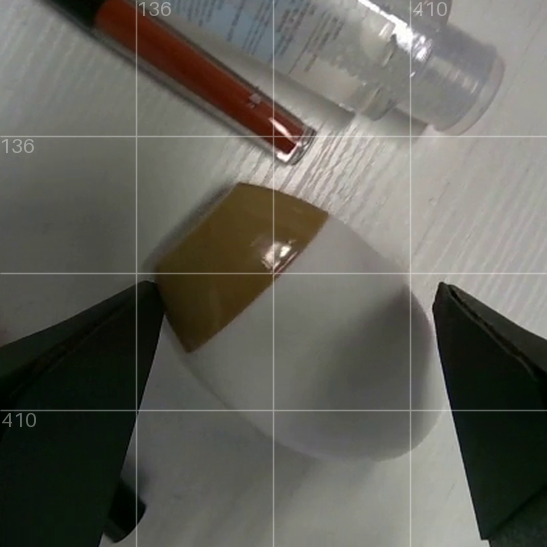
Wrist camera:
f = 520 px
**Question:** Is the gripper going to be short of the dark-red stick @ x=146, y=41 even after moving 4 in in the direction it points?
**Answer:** nope

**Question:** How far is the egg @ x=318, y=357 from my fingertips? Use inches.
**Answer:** about 0.7 in

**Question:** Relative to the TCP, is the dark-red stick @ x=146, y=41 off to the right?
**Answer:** nope

